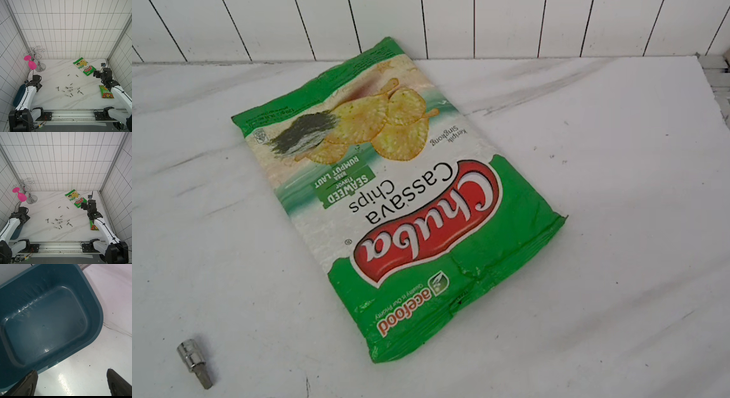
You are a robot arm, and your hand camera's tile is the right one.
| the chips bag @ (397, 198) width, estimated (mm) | 176 |
